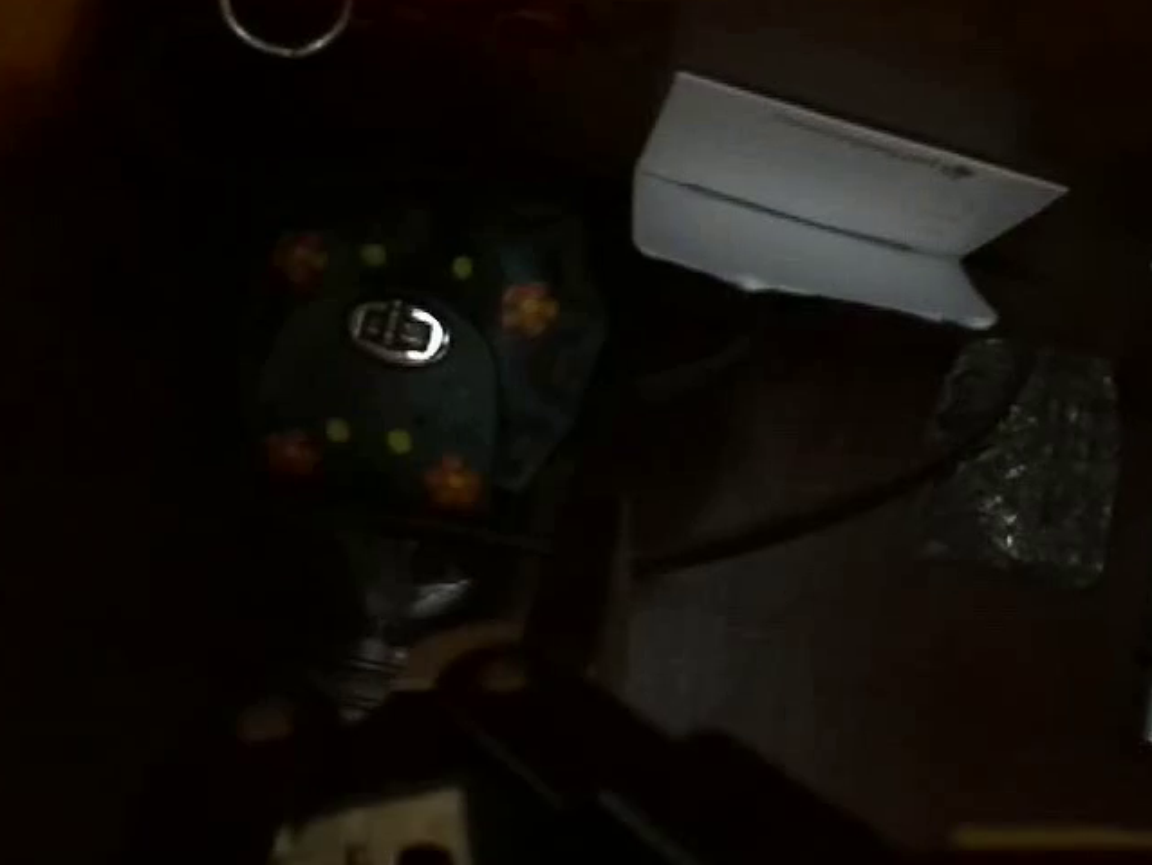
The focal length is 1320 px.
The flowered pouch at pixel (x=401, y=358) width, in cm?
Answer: 8.7 centimetres
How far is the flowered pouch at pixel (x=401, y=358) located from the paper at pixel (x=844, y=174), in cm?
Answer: 12.4 centimetres
